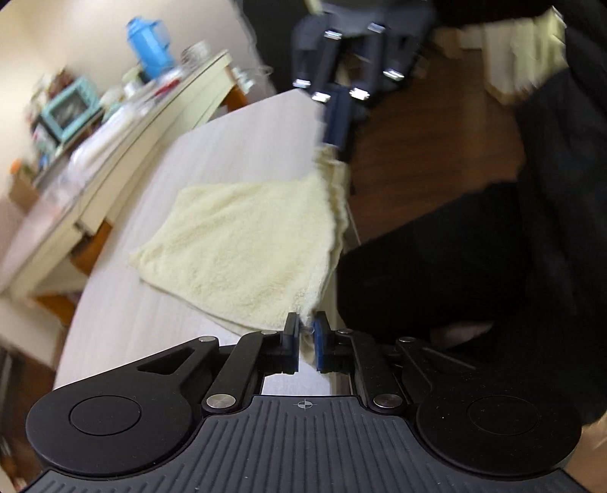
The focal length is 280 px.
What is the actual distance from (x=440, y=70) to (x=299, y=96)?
6.831 feet

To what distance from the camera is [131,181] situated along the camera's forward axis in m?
0.469

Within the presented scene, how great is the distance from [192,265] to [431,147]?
4.367ft

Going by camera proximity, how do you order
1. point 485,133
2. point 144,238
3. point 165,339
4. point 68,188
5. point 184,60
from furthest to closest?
point 485,133 > point 184,60 > point 68,188 > point 144,238 > point 165,339

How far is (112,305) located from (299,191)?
0.860 ft

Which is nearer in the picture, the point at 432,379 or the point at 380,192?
the point at 432,379

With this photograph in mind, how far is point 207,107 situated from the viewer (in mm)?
757

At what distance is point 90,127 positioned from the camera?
4.194ft

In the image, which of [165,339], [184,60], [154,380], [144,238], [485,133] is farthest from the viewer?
[485,133]

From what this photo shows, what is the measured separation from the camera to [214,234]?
11.00 inches

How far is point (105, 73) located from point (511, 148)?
2.371 metres

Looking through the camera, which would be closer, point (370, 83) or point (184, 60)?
point (370, 83)

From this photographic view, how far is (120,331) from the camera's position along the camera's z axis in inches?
9.91

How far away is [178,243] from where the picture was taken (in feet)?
0.961

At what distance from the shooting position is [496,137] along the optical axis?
1139mm

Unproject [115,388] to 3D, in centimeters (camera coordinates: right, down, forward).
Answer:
(-4.8, 3.5, 5.4)

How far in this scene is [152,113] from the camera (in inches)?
19.88

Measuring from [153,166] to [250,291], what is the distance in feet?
1.403

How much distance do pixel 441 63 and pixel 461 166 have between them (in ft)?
4.934

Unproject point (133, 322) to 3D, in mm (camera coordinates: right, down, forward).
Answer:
(-179, 75, 252)

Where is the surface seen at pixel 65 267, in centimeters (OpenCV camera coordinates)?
(-45.4, 3.2, 39.6)

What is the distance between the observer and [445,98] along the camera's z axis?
1473 mm

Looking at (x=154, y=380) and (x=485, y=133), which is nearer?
(x=154, y=380)
